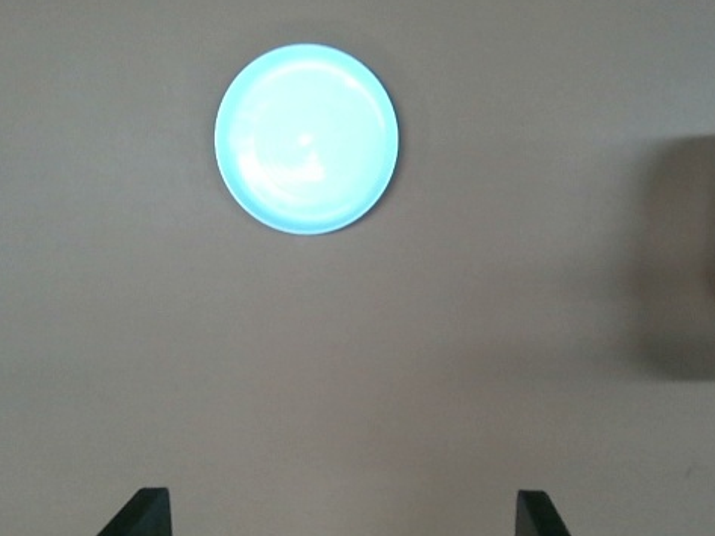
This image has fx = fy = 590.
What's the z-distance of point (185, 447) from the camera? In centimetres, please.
around 66.0 centimetres
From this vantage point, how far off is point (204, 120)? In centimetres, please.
around 62.2 centimetres
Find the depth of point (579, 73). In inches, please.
around 23.2 inches
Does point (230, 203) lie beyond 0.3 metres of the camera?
yes
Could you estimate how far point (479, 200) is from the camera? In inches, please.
around 24.0 inches
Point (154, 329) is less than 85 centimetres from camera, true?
yes
